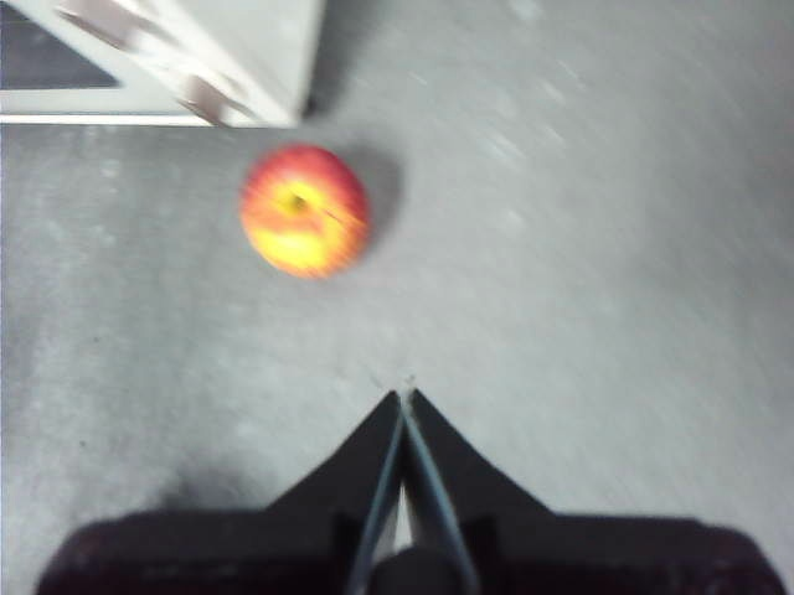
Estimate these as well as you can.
What's the lateral misalignment of the apple relative to the jaws, in inches? A rough figure will do. Digits only. Positive means right.
Answer:
-2
Please report the distance between the lens and the apple. Use inches. A rough figure will do. Digits only.
Answer:
12
